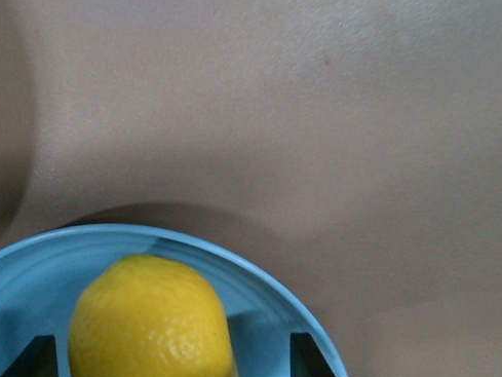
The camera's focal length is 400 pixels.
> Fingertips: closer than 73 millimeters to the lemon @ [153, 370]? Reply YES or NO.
YES
